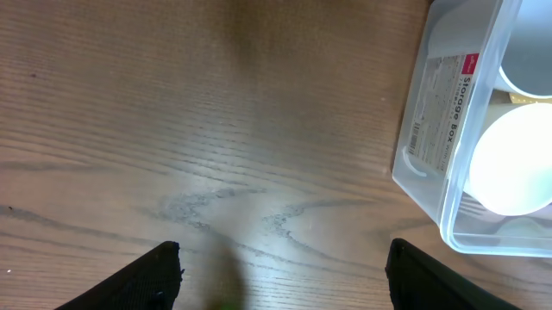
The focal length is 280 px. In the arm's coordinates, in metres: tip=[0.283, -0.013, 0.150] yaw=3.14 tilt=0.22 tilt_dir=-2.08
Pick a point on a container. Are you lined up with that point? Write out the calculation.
Container: pixel (470, 24)
Going straight down, the gripper lands at: (257, 145)
Error right in the picture ≈ 0.133 m
Error up in the picture ≈ 0.092 m
Picture right, in the arm's axes = (cos(yaw), sin(yaw)) = (cos(3.14), sin(3.14)) = (-1.000, 0.002)
Picture up, in the arm's axes = (-sin(yaw), cos(yaw)) = (-0.002, -1.000)
Move = error right × picture right + error up × picture up = 0.133 × (-1.000, 0.002) + 0.092 × (-0.002, -1.000) = (-0.133, -0.092) m
Target = tip + move = (0.283, -0.013) + (-0.133, -0.092) = (0.150, -0.105) m
Length of the move = √((-0.133)² + (-0.092)²) = 0.162 m
Lined up (within 0.02 m)? 0.162 ≥ 0.02, so no
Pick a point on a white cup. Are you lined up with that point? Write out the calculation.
White cup: pixel (509, 183)
Going straight down, the gripper lands at: (257, 145)
Error right in the picture ≈ 0.164 m
Error up in the picture ≈ -0.008 m
Picture right, in the arm's axes = (cos(yaw), sin(yaw)) = (cos(3.14), sin(3.14)) = (-1.000, 0.002)
Picture up, in the arm's axes = (-sin(yaw), cos(yaw)) = (-0.002, -1.000)
Move = error right × picture right + error up × picture up = 0.164 × (-1.000, 0.002) + (-0.008) × (-0.002, -1.000) = (-0.164, 0.008) m
Target = tip + move = (0.283, -0.013) + (-0.164, 0.008) = (0.119, -0.005) m
Length of the move = √((-0.164)² + 0.008²) = 0.164 m
Lined up (within 0.02 m)? 0.164 ≥ 0.02, so no
